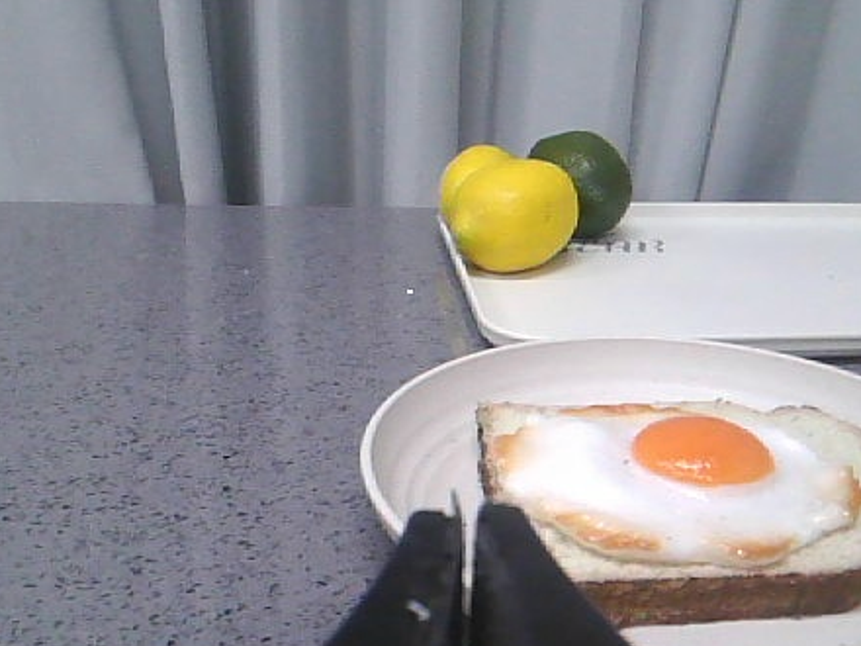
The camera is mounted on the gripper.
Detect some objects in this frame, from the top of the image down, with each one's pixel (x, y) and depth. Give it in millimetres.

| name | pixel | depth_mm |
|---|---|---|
| yellow lemon | [474, 157] | 594 |
| yellow lemon | [513, 214] | 516 |

